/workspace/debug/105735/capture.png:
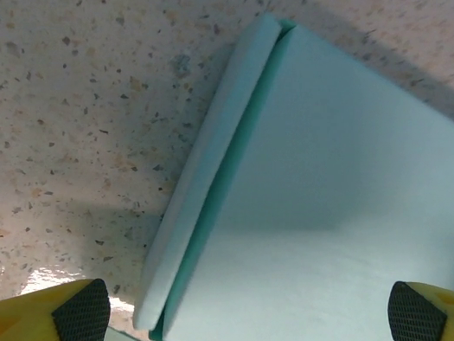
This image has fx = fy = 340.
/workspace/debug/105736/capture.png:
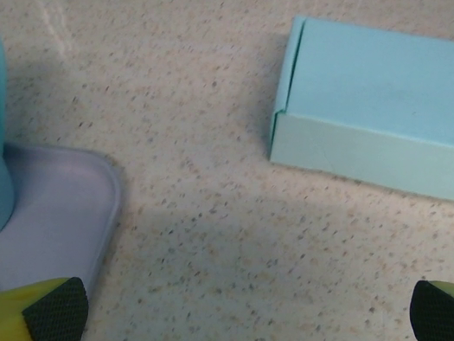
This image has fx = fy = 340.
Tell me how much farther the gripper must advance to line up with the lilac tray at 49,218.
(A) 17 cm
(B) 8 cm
(B)
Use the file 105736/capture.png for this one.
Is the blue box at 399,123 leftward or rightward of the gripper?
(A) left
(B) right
(B)
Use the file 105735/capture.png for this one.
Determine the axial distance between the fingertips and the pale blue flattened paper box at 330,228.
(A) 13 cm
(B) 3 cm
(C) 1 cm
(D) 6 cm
(B)
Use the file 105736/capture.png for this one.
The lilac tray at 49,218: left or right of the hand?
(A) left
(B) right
(A)
